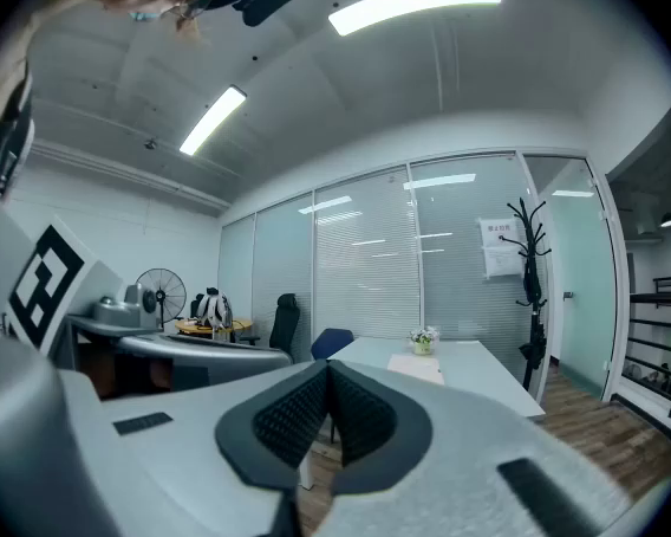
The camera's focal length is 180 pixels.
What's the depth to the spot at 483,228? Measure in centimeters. 116.9
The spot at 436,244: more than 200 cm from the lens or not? No
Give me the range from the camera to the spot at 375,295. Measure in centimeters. 155.3
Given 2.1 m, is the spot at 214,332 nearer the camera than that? Yes
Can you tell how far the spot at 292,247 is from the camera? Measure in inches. 81.7
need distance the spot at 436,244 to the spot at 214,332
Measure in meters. 2.211
